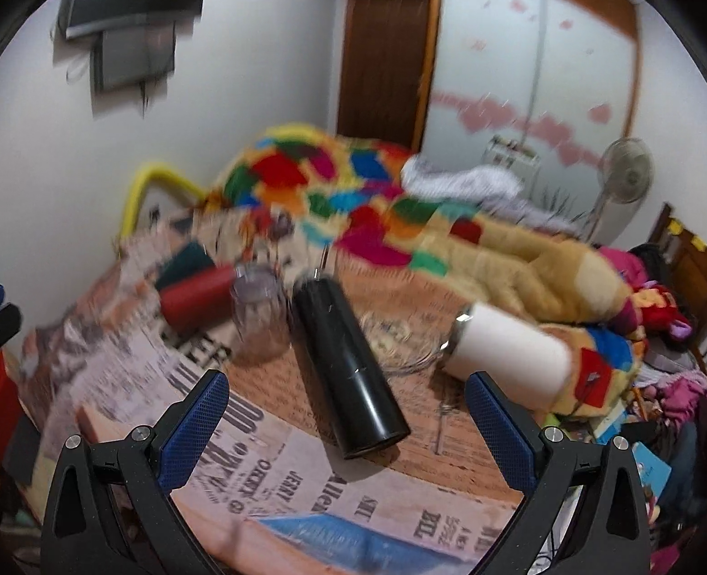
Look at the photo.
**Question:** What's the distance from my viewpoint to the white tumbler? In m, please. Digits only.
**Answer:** 0.237

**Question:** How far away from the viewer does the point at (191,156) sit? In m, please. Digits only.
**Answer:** 1.236

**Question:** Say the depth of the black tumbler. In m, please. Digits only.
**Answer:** 0.240

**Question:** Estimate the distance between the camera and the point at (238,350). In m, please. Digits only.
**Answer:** 0.307

